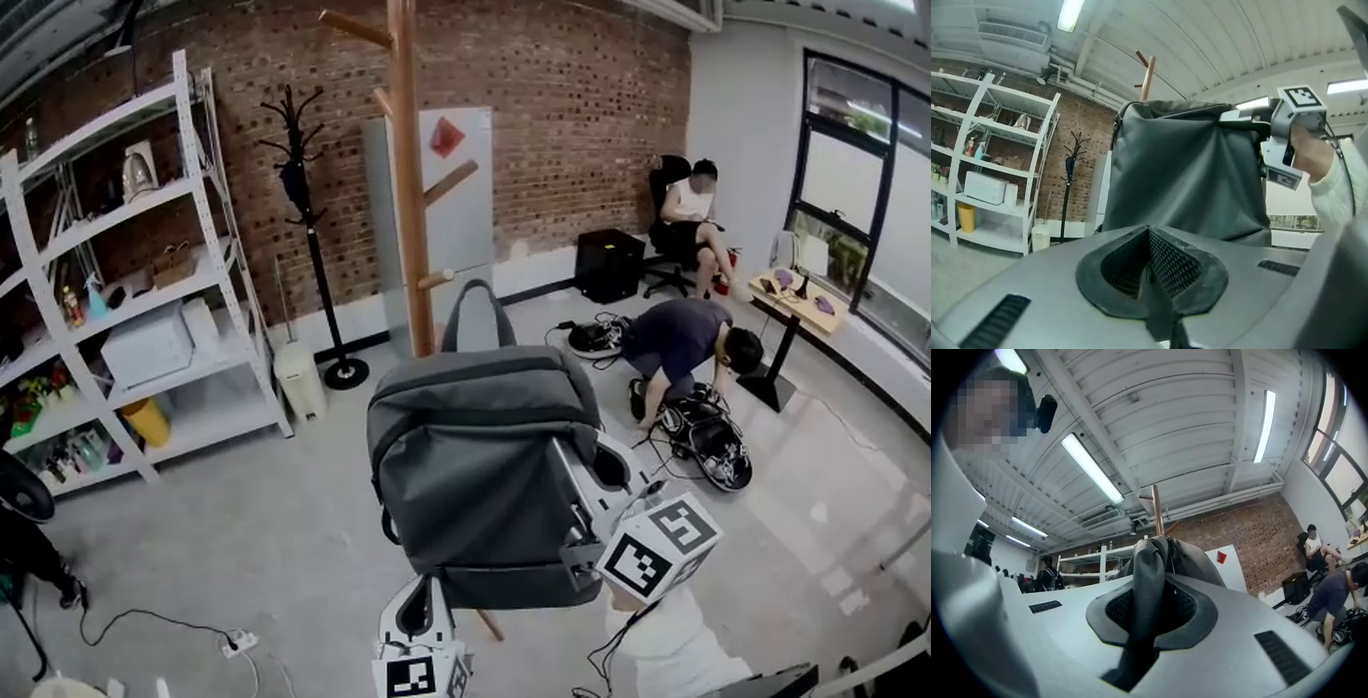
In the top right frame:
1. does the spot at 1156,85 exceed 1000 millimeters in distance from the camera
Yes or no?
Yes.
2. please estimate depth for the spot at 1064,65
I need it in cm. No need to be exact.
121
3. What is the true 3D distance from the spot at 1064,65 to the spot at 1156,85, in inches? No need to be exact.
60
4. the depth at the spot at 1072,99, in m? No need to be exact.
1.70
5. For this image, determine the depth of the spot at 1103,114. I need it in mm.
2064
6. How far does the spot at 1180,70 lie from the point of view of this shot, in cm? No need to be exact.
148
